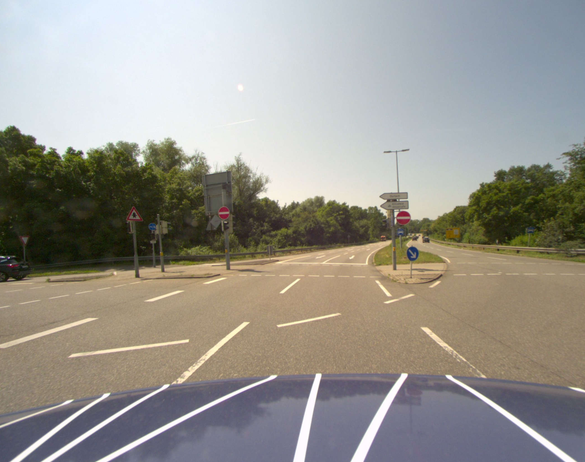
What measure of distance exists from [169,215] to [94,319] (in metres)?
27.7

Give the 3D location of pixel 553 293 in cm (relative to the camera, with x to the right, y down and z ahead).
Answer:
(779, 184, 663)

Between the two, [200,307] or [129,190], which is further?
[129,190]

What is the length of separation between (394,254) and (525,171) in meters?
49.7

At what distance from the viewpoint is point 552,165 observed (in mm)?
47645

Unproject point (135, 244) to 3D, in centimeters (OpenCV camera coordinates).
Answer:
(-1561, 148, 2752)

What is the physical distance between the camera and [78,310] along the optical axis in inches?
282

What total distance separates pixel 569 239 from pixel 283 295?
26.0 m

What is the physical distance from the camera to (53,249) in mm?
26565

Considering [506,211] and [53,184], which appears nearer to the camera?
[53,184]

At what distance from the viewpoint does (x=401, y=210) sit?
13041mm

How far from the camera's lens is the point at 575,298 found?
6.05 meters

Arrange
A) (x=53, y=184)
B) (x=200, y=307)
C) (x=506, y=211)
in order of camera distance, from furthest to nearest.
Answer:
(x=506, y=211) > (x=53, y=184) > (x=200, y=307)

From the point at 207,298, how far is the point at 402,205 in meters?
10.4

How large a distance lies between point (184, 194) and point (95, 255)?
410 inches

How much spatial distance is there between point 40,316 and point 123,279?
326 inches

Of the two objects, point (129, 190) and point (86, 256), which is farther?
point (129, 190)

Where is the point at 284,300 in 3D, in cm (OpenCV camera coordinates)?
(-20, 207, 744)

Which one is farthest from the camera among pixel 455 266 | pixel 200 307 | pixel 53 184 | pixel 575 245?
pixel 53 184

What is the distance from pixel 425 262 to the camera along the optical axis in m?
15.7

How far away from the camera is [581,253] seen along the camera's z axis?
50.6 ft

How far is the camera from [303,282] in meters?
10.6

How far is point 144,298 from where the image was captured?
8.40 m
